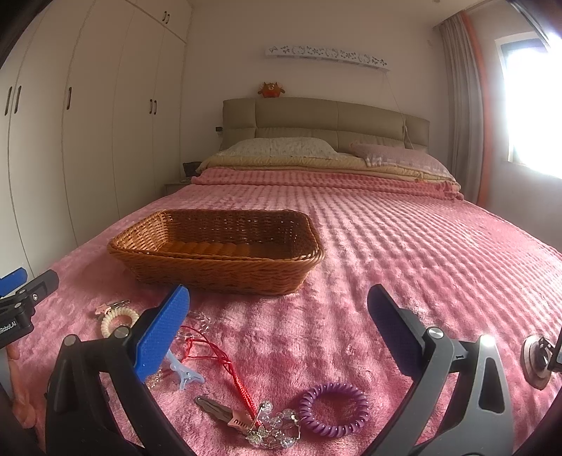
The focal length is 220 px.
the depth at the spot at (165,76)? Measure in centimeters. approx. 134.7 centimeters
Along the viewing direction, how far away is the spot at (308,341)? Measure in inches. approx. 7.5 inches
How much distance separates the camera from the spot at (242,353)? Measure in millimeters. approx. 176 millimeters
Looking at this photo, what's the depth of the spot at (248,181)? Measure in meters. approx. 0.966 meters
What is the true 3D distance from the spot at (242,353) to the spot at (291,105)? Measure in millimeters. approx. 1786 millimeters
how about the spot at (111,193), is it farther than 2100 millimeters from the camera nope
